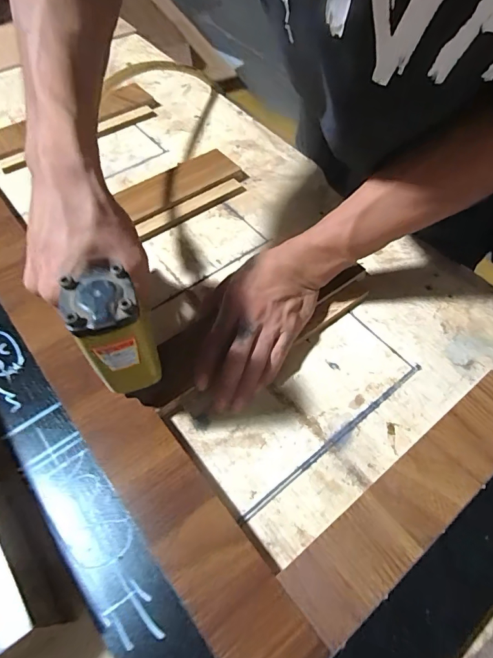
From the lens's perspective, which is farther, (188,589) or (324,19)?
(188,589)

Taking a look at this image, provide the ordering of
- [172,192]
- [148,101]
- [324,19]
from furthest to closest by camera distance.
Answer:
[148,101]
[172,192]
[324,19]

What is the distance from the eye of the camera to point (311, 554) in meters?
0.302

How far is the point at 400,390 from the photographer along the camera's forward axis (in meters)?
0.387

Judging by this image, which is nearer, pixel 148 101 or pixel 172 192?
pixel 172 192

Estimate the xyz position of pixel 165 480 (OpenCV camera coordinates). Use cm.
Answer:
(-6.5, 12.5, 34.4)

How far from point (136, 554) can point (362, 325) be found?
0.294m

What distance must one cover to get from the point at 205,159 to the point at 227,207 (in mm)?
96

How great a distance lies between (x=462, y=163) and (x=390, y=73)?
0.338ft

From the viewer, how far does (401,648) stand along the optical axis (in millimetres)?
262

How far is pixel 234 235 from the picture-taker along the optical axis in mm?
524

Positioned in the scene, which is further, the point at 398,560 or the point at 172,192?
the point at 172,192

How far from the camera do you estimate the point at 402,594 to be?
0.280 meters

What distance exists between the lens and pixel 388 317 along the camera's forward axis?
1.434ft

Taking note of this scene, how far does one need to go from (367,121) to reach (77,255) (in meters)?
0.218

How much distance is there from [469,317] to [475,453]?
0.164 metres

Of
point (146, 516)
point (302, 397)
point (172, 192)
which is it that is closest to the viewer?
point (146, 516)

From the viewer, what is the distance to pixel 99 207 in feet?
0.972

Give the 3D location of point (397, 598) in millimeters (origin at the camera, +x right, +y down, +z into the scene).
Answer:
(110, 195, 279)

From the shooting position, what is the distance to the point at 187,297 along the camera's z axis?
0.471 meters

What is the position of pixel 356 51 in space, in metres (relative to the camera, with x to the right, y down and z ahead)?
(0.061, -0.150, 0.224)

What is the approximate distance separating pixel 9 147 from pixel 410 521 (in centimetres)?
69.9

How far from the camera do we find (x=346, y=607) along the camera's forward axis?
0.280 m
